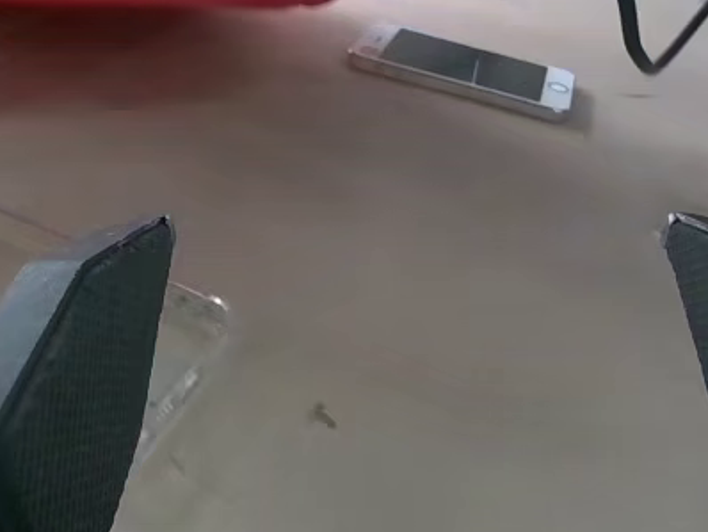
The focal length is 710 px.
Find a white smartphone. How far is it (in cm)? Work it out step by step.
Position in the image: (536, 89)
Edges: (354, 42), (571, 99)
Apparent span = √((571 - 354)² + (99 - 42)²) = 224 px
Real span ≈ 11.7 cm
Distance = focal length · real span / apparent span = 710 · 11.7 / 224 = 37.1 cm
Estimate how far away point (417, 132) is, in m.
0.319
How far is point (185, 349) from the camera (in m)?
0.194
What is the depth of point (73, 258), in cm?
7.5
